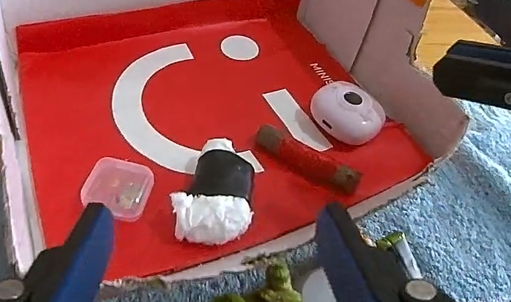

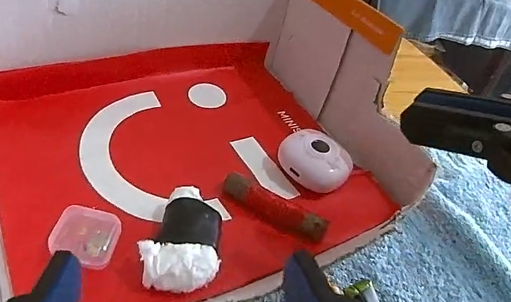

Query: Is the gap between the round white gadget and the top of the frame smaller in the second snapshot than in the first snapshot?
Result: No.
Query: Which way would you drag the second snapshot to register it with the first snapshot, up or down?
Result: Up.
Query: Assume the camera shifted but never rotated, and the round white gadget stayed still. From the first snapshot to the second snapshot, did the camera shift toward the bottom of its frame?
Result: No.
